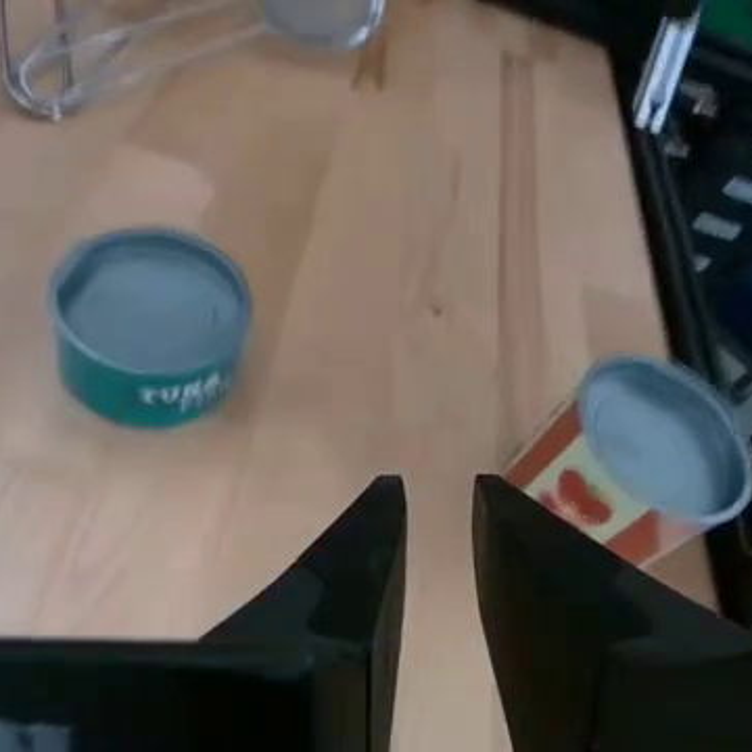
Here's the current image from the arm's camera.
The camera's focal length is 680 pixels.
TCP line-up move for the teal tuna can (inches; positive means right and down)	(-3, +0)
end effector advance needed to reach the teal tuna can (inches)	5
